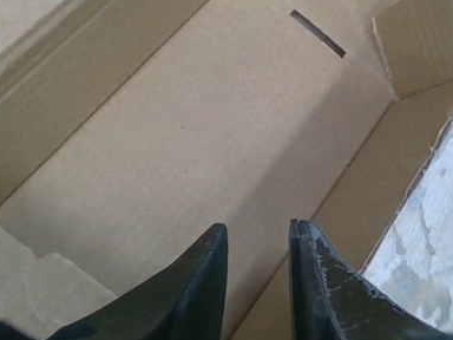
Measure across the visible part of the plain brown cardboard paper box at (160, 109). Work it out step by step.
Physical size ≈ 12.6 cm
Endpoints: (29, 32), (379, 238)
Size in pixels = sqrt((379 - 29)^2 + (238 - 32)^2) = 406 px
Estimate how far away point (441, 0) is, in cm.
20.1
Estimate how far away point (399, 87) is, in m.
0.236
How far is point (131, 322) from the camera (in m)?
0.079
